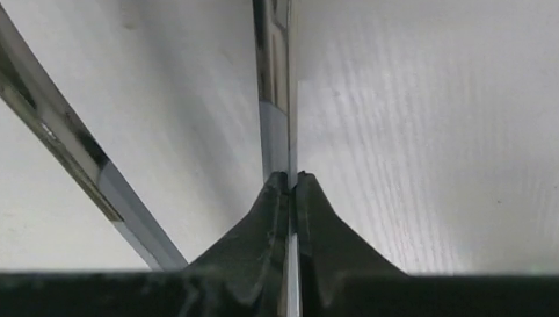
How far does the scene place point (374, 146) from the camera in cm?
17.6

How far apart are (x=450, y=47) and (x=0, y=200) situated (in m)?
0.185

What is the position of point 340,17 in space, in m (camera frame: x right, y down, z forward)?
(0.017, -0.040, 0.138)

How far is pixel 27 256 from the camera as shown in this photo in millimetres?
243

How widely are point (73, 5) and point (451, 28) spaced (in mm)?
107

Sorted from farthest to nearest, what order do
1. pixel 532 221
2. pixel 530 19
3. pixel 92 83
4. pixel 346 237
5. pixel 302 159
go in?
pixel 532 221
pixel 302 159
pixel 92 83
pixel 530 19
pixel 346 237

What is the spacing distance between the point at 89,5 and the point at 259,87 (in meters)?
0.055

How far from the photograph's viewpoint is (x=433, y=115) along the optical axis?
0.536 feet

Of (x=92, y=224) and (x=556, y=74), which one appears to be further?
(x=92, y=224)

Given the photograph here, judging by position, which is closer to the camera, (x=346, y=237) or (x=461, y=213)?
(x=346, y=237)

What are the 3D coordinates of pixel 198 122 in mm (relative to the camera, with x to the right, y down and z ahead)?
(-27, -13, 172)

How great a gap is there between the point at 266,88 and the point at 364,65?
3.2cm

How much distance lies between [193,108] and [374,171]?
7.0cm

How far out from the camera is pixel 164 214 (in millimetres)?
213

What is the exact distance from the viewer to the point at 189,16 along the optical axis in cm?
14.0

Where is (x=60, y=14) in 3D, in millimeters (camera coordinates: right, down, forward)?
(-63, -41, 143)

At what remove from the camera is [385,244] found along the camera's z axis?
22.1cm

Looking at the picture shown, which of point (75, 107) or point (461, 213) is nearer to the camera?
point (75, 107)

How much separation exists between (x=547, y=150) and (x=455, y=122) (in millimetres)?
38

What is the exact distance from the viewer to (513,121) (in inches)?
6.42

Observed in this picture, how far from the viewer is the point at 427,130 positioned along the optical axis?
168mm

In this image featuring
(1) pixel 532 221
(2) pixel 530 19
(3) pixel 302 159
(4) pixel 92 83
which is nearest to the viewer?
(2) pixel 530 19

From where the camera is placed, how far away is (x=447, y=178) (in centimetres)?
18.6
